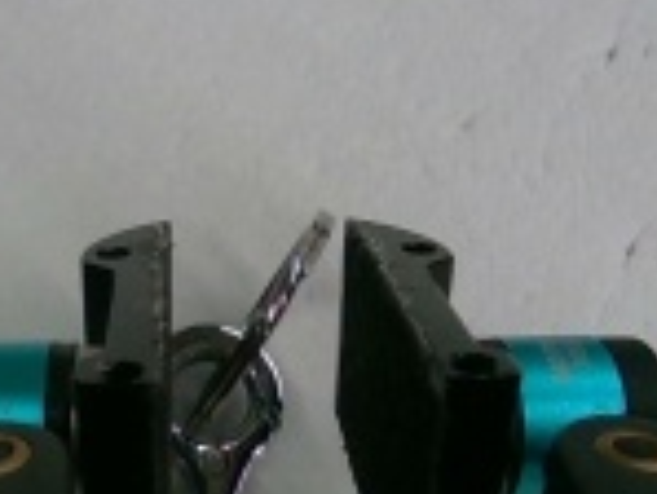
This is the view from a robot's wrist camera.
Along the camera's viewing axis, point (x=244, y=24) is 5.7 inches out.
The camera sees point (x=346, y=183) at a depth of 5.4 inches.
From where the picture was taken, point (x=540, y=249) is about 5.5 inches away.
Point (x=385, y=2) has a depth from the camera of 6.0 inches.
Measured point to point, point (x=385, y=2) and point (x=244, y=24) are 0.9 inches apart.
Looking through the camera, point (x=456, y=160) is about 5.6 inches away.
